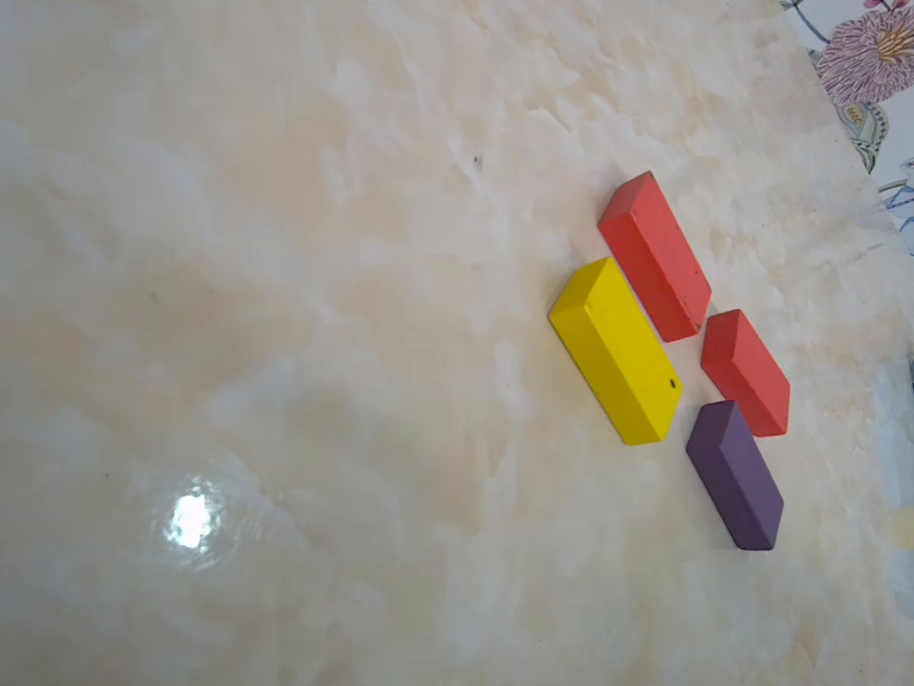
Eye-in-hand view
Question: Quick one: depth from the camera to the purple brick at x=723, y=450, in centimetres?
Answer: 23.7 centimetres.

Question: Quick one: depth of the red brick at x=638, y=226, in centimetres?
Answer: 21.9 centimetres.

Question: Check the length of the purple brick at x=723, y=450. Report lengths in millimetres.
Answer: 66 millimetres.

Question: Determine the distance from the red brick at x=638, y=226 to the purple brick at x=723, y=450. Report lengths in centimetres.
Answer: 9.4 centimetres.

